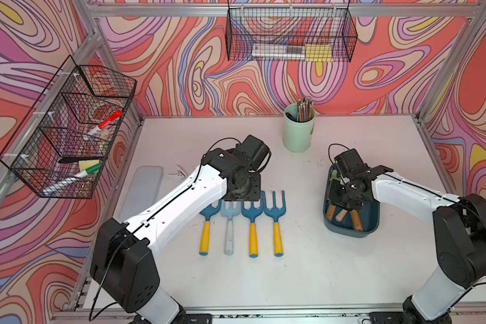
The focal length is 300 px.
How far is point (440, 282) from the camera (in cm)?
55.5
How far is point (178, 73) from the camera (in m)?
1.118
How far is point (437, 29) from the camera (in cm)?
98.5
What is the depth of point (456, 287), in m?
0.514
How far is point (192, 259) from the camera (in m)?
0.870
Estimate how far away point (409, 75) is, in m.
1.125
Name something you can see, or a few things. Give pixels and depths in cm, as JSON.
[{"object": "clear box in basket", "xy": [271, 51], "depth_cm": 83.5}, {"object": "pens in cup", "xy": [305, 106], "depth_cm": 101.1}, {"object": "black wire back basket", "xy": [285, 27], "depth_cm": 98.3}, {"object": "black wire side basket", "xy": [59, 150], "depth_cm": 75.2}, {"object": "yellow item in basket", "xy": [324, 51], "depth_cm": 93.6}]
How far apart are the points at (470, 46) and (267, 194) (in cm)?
82.8
